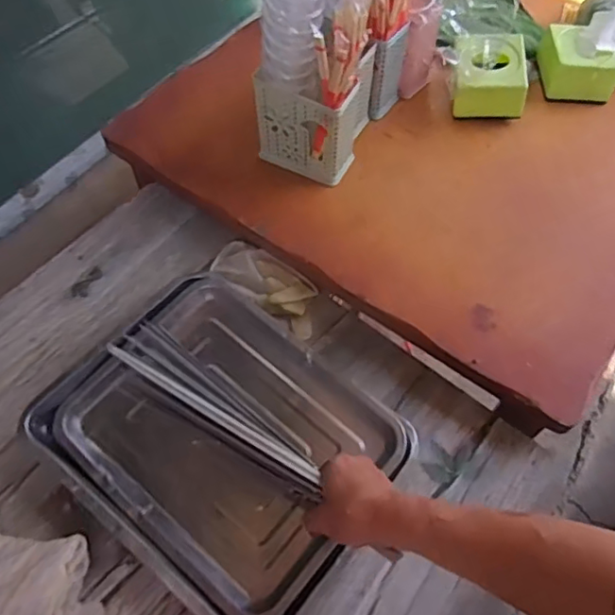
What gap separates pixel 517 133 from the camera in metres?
0.897

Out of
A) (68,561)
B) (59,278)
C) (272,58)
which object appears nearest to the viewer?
(68,561)

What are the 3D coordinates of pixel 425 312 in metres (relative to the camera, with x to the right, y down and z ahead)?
(0.151, 0.003, 0.736)

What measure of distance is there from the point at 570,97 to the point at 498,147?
175 millimetres

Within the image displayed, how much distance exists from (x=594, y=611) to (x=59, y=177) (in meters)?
1.159

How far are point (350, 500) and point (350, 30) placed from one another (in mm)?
523

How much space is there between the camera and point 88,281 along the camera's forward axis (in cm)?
84.7

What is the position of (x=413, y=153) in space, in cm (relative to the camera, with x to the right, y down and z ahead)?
(16.0, -23.2, 86.1)

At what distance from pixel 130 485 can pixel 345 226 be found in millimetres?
399

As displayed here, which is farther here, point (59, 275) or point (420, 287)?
point (59, 275)

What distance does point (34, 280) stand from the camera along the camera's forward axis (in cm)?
85.9

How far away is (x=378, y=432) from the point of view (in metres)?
0.698

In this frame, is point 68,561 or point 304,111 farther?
point 304,111

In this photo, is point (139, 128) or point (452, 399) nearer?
point (452, 399)

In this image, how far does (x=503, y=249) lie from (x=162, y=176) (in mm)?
485

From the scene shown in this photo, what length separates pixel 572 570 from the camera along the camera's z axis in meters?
0.426

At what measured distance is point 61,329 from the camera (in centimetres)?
81.0

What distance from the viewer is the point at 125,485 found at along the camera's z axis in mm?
714

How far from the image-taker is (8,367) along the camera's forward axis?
0.791m

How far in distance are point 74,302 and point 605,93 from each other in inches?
33.76

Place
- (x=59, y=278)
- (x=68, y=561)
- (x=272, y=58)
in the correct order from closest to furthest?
(x=68, y=561), (x=272, y=58), (x=59, y=278)

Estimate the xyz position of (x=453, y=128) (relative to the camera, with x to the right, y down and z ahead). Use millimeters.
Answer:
(233, -286, 901)

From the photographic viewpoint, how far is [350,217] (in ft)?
2.651
